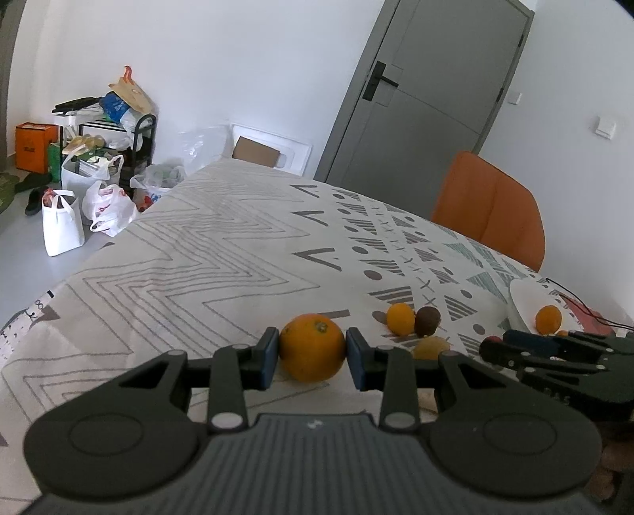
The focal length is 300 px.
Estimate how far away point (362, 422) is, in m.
0.059
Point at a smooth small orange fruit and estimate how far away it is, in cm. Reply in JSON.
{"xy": [311, 340], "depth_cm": 13.2}
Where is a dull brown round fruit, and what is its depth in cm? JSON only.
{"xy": [428, 317], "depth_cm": 23.1}
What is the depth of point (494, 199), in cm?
76.1
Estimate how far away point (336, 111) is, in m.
1.454
